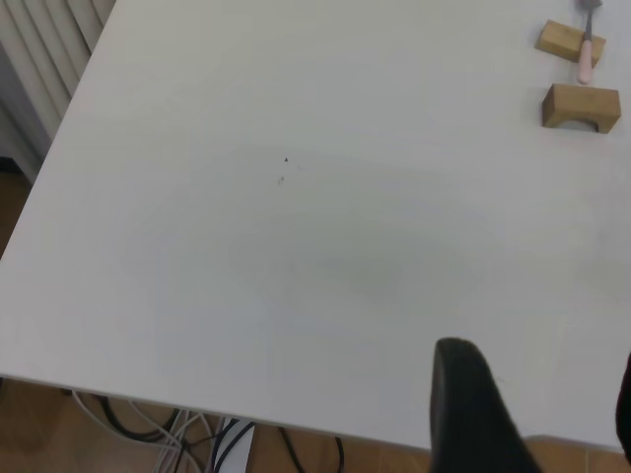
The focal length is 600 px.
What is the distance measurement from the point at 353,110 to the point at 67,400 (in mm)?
1223

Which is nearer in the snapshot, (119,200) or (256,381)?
(256,381)

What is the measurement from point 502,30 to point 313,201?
0.29 meters

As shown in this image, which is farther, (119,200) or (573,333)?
(119,200)

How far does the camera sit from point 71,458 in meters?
1.42

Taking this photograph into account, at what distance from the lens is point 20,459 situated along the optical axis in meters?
1.42

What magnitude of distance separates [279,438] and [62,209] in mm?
1027

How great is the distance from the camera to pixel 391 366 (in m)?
0.48

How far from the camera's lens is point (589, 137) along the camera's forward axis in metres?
0.58

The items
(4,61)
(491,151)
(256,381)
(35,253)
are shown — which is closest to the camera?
(256,381)

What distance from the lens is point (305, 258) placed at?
0.52 meters

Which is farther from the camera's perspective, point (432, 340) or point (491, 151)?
point (491, 151)

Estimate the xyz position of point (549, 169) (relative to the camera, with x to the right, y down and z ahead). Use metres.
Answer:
(0.210, -0.069, 0.562)

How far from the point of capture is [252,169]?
1.840 feet

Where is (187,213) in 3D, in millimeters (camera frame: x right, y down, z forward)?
(-120, -27, 540)

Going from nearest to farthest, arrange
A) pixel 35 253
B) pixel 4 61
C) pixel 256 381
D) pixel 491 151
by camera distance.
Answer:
pixel 256 381 → pixel 35 253 → pixel 491 151 → pixel 4 61

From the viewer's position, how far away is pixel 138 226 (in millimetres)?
534

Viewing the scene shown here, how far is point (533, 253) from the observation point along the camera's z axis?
52.3cm

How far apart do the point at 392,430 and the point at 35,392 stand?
1309 millimetres

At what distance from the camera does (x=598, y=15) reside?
0.65 metres

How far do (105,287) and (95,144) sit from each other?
149 mm

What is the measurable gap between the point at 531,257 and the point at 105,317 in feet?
1.19

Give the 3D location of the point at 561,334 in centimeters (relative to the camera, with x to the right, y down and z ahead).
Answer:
(19.3, 7.3, 49.1)
